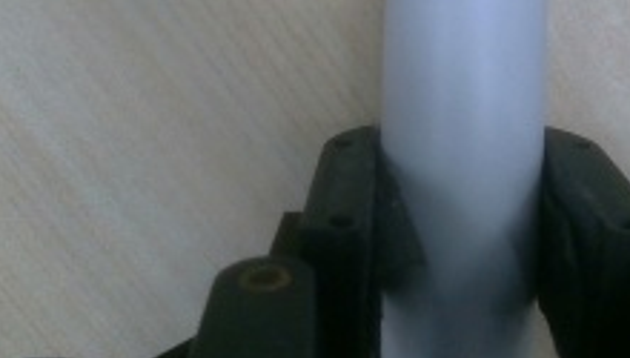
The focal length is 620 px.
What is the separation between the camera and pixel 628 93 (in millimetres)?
105

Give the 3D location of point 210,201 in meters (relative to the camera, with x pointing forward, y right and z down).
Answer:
(0.119, -0.019, 0.004)

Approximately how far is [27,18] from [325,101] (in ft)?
0.176

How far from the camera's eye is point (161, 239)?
12.1 centimetres

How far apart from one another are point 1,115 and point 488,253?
0.090 m

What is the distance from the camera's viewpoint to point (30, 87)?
0.383ft

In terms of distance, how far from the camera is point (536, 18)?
0.259 feet

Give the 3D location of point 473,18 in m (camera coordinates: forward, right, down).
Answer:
(0.077, 0.020, -0.020)

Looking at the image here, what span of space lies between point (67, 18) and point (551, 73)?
0.085m

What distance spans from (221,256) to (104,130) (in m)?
0.031

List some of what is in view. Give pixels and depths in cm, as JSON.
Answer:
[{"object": "white handle", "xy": [465, 64], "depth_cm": 7.7}]

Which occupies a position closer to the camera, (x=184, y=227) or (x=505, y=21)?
(x=505, y=21)

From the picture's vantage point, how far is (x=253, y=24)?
0.359 ft

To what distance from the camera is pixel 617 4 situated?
0.332 ft

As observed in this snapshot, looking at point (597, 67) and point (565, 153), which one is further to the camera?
point (597, 67)

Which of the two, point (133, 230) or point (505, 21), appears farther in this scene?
point (133, 230)

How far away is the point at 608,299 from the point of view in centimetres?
6.8

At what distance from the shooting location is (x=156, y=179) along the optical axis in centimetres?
11.9
